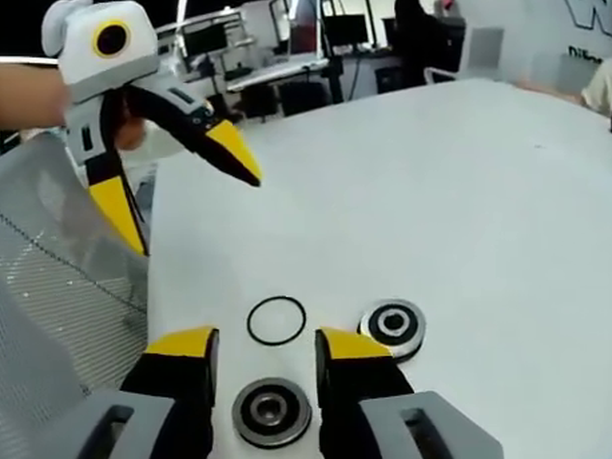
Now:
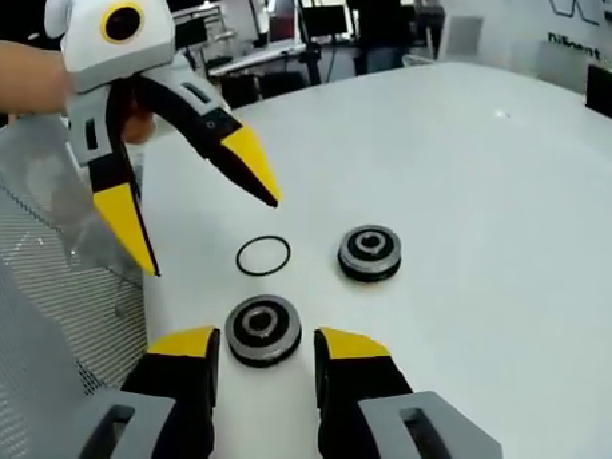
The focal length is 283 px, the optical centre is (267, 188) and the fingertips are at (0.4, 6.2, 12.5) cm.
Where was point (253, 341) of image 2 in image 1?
[262, 430]
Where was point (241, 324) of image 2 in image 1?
[249, 409]
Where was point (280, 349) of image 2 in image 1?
[290, 435]
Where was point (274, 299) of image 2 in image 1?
[284, 384]
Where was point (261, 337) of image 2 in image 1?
[270, 426]
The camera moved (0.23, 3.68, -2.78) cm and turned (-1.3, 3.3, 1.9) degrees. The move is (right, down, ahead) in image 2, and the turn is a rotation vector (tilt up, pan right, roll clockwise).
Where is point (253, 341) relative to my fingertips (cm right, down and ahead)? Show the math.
Same point in image 1: (262, 430)
Lens distortion: too large to triangulate
Depth ≈ 13.3 cm
Right of the camera ≈ -0.8 cm
Down from the camera ≈ 8.1 cm
From the fingertips = (right, down, depth) − fingertips = (-0.8, 8.1, 13.3) − (0.4, 6.2, 12.5) = (-1.2, 1.9, 0.8) cm
Between the fingers? no
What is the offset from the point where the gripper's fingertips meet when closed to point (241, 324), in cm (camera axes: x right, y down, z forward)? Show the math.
Same point in image 1: (249, 409)
Lens distortion: too large to triangulate
Depth ≈ 14.4 cm
Right of the camera ≈ -1.5 cm
Down from the camera ≈ 7.6 cm
From the fingertips = (right, down, depth) − fingertips = (-1.5, 7.6, 14.4) − (0.4, 6.2, 12.5) = (-1.9, 1.4, 1.9) cm
Between the fingers? no
